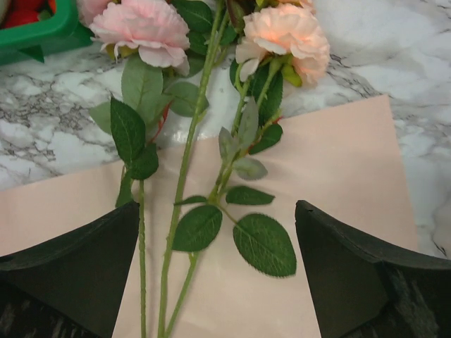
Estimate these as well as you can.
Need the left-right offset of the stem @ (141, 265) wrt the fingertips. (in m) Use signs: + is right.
-0.077
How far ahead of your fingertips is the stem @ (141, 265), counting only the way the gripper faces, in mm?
21
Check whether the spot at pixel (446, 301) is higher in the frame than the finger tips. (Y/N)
N
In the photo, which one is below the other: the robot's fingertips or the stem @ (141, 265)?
the stem @ (141, 265)
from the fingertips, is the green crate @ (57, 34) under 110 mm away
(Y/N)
N
